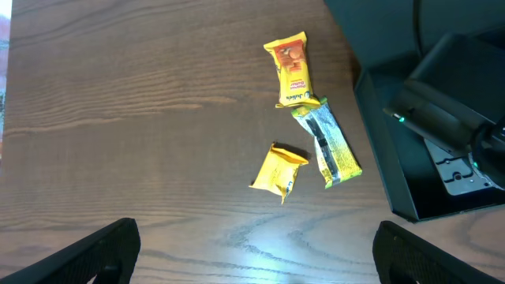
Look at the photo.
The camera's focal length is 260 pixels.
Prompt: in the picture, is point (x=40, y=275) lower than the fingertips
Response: Yes.

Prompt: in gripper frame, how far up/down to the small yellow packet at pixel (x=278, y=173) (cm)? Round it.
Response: 13 cm down.

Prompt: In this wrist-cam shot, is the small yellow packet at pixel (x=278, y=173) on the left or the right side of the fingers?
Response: Right.

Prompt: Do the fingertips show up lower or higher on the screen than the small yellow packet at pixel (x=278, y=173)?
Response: Lower.

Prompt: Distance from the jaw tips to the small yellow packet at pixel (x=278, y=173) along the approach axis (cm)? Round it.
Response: ~23 cm.

